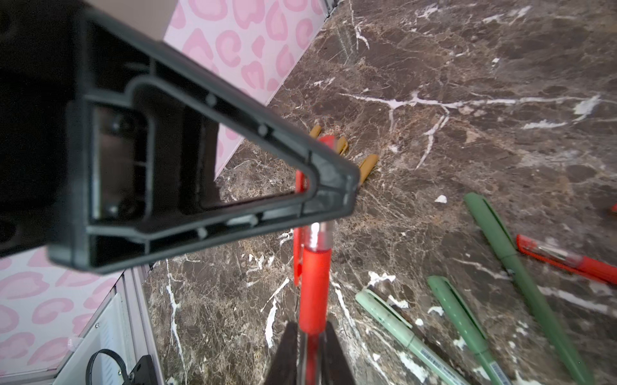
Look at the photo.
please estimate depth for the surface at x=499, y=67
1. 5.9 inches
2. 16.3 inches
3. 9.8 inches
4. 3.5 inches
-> 3. 9.8 inches
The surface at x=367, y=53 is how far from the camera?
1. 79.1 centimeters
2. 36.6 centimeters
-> 2. 36.6 centimeters
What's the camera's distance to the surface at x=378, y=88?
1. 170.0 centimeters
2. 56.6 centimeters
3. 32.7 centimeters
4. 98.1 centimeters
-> 3. 32.7 centimeters
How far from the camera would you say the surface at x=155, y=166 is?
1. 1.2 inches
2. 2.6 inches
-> 2. 2.6 inches
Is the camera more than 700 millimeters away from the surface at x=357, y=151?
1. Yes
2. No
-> 2. No
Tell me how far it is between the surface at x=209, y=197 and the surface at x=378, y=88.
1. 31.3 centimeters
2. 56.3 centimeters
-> 1. 31.3 centimeters
